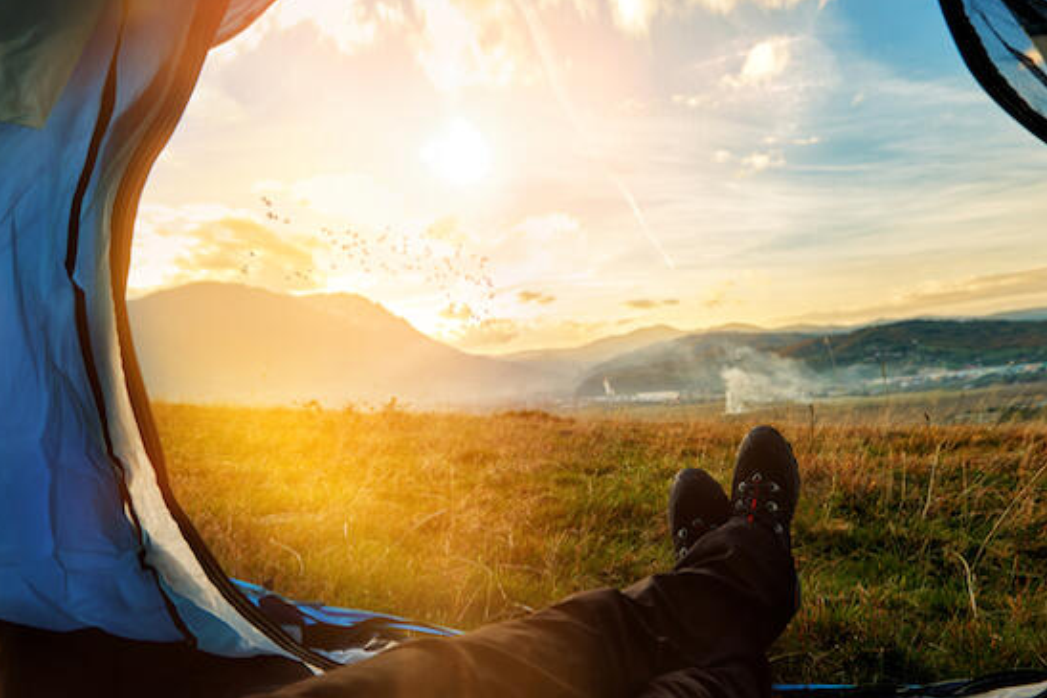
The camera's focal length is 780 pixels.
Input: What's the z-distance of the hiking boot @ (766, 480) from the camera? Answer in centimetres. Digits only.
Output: 160.2
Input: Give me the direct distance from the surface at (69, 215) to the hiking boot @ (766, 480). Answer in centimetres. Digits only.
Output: 130.0
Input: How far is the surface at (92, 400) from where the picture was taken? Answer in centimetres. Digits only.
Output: 124.4
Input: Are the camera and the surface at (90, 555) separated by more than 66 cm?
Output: Yep.
